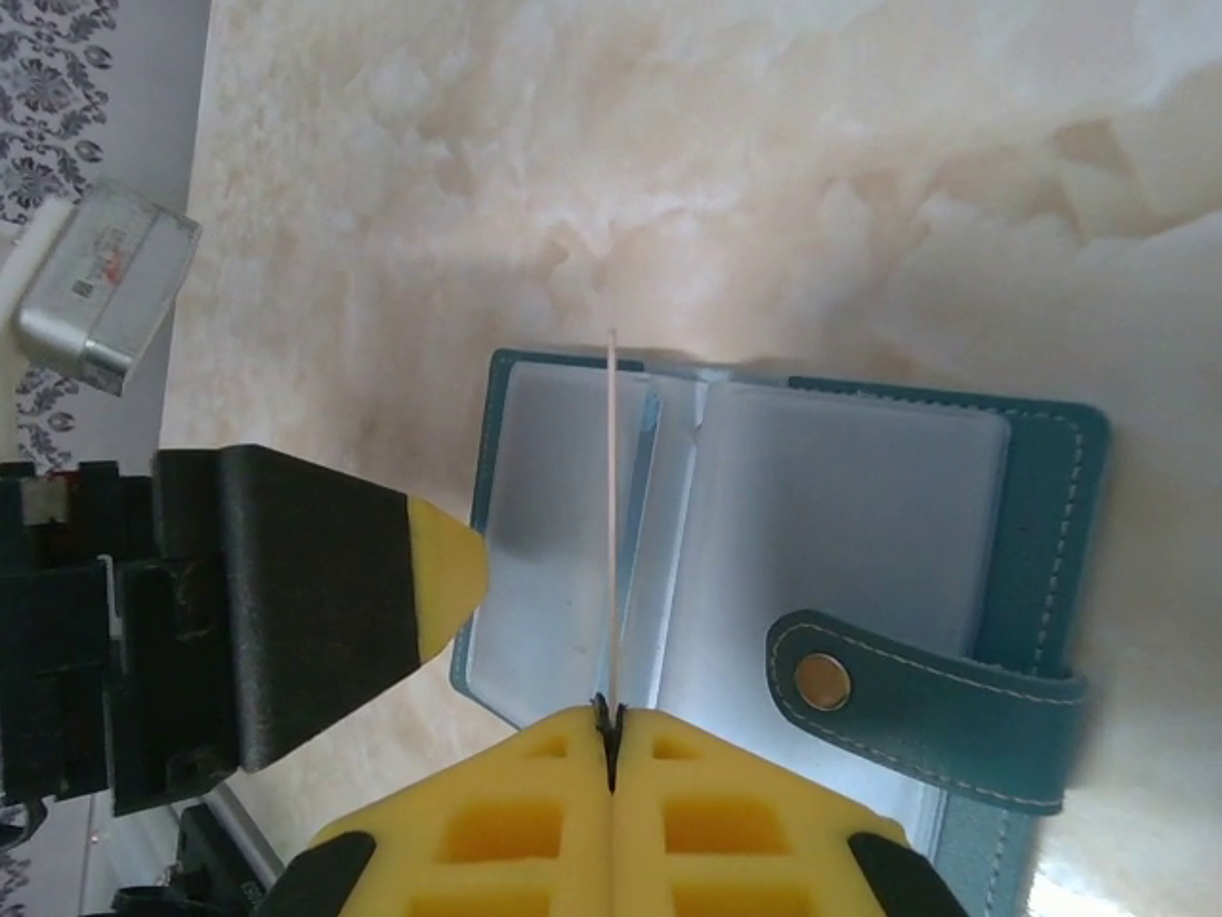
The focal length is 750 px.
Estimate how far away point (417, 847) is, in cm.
6.2
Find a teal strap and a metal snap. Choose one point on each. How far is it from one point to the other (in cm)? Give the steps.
Teal strap: at (986, 734), depth ≈ 11.4 cm
Metal snap: at (825, 686), depth ≈ 12.6 cm
Gap in the image plane ≈ 2.2 cm
Depth gap = 12.6 − 11.4 = 1.2 cm
Total distance = √(gap in the image plane² + depth gap²) = √(2.2² + 1.2²) = 2.5 cm
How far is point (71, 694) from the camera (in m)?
0.14
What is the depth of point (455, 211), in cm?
25.3
